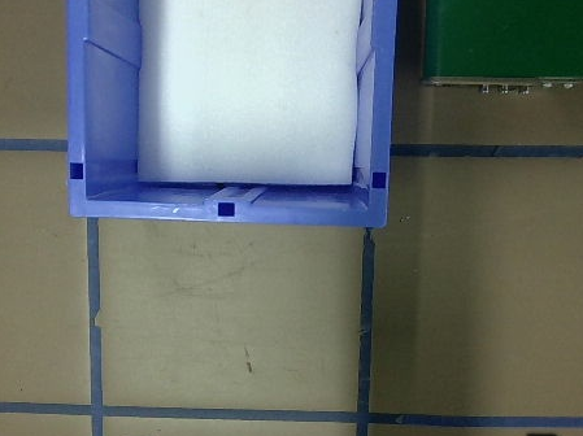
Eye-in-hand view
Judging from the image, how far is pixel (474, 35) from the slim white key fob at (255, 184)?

I don't see the slim white key fob anywhere in the frame.

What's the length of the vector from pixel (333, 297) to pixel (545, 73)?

10.9 inches

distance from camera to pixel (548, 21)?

18.1 inches

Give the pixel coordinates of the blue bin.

(235, 201)

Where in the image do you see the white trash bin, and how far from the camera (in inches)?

The camera can't see the white trash bin from here.

